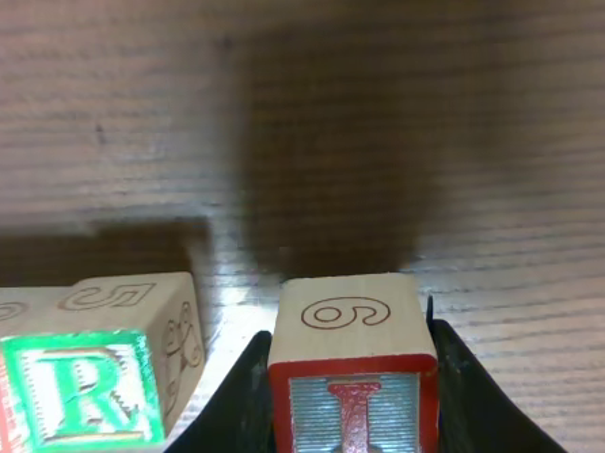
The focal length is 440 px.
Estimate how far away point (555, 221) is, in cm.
11.4
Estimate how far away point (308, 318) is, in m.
0.088
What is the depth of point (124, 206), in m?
0.112
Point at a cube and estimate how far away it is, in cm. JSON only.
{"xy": [352, 353], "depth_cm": 7.6}
